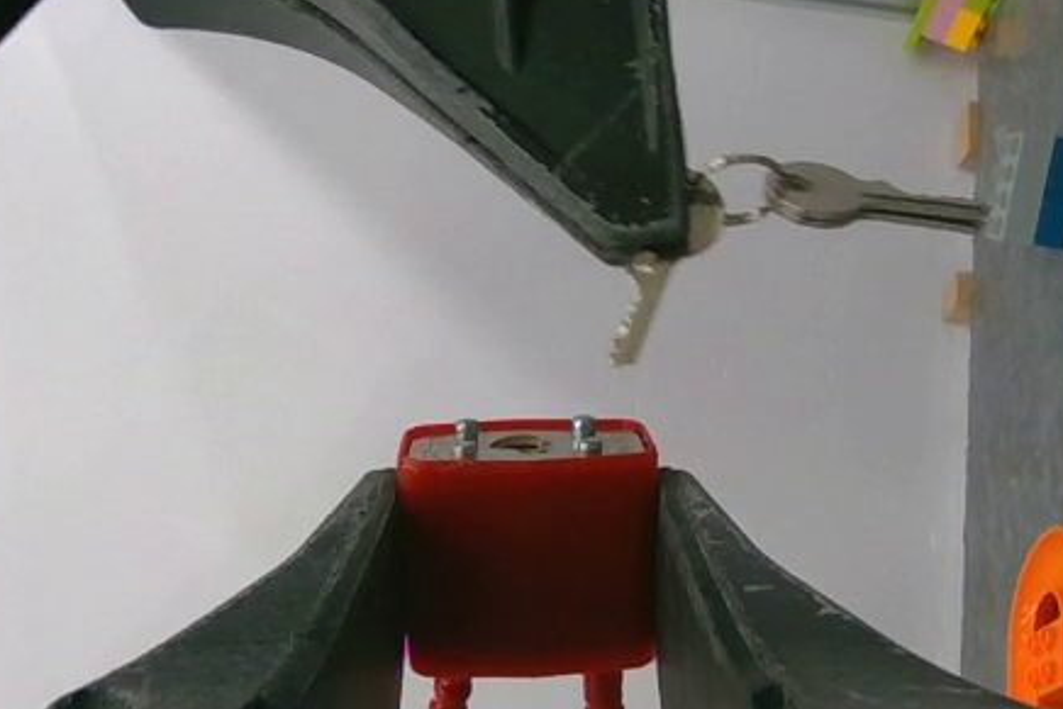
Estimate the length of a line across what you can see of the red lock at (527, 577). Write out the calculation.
Actual size ≈ 3.3 cm
Edges: (527, 420), (527, 676)
Apparent size = 676 - 420 = 256 px
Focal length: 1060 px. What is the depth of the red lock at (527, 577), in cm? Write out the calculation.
Distance from the camera = focal length * actual size / apparent size = 1060 * 3.3 / 256 = 13.7 cm
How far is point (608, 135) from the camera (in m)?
0.154
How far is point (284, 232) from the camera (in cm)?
84.6
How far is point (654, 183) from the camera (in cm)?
15.2
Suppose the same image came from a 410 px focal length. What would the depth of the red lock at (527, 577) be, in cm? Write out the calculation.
Distance from the camera = focal length * actual size / apparent size = 410 * 3.3 / 256 = 5.3 cm
